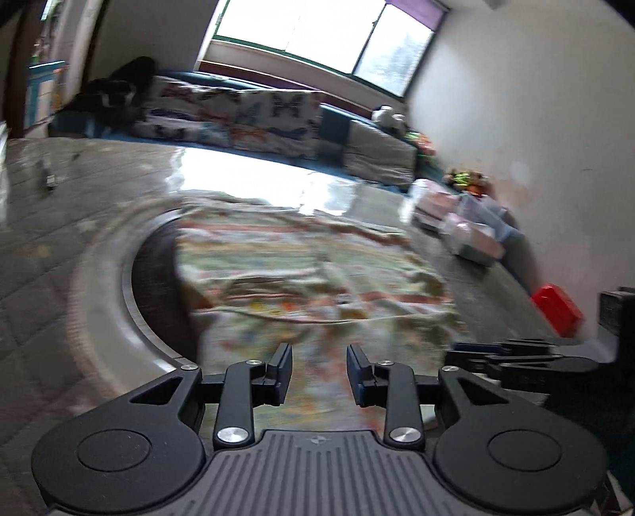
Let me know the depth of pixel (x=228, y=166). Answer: approx. 46.7 cm
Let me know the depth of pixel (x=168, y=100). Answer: approx. 133.7 cm
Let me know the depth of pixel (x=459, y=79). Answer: approx. 201.9 cm
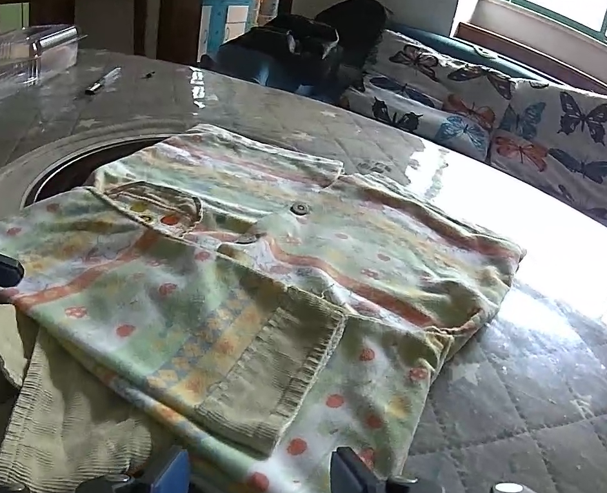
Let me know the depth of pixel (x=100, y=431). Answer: approx. 16.9 cm
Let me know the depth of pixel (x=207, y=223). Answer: approx. 33.7 cm
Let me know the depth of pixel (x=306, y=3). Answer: approx. 215.2 cm
